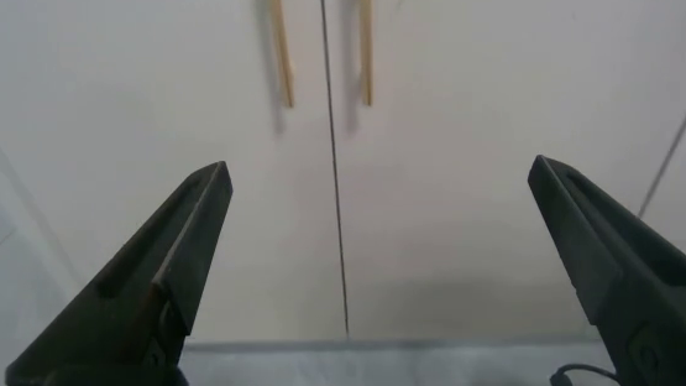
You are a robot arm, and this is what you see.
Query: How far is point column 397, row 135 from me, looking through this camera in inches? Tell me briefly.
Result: It's 18.6 inches away.
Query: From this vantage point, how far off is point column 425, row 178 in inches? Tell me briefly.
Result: It's about 20.1 inches away.
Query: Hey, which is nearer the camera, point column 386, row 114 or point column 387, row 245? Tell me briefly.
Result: Point column 386, row 114.
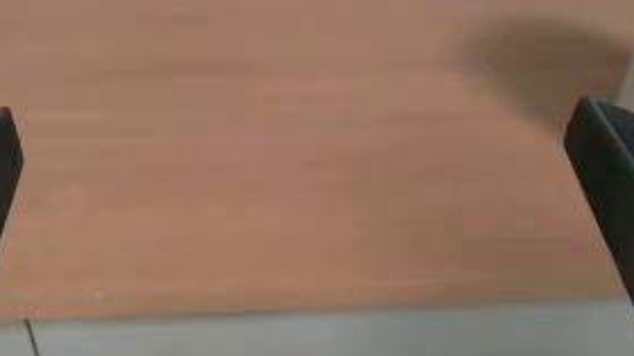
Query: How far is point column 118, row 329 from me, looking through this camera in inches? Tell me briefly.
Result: It's 17.0 inches away.
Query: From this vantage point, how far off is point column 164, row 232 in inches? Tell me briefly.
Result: It's about 17.9 inches away.
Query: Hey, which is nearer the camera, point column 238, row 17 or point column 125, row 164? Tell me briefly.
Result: Point column 125, row 164.
